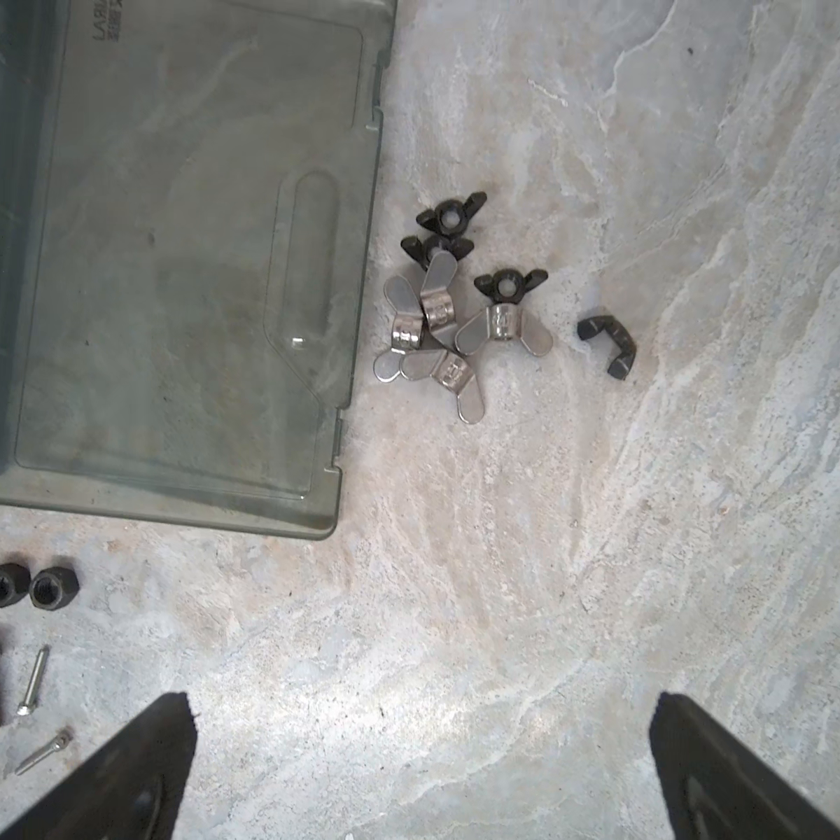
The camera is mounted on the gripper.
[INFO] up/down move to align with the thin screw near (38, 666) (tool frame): 14.7 cm down
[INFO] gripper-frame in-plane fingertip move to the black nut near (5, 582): 24.5 cm to the left, then 10.5 cm down
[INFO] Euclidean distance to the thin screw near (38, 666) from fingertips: 30.1 cm
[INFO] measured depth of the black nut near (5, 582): 28.2 cm
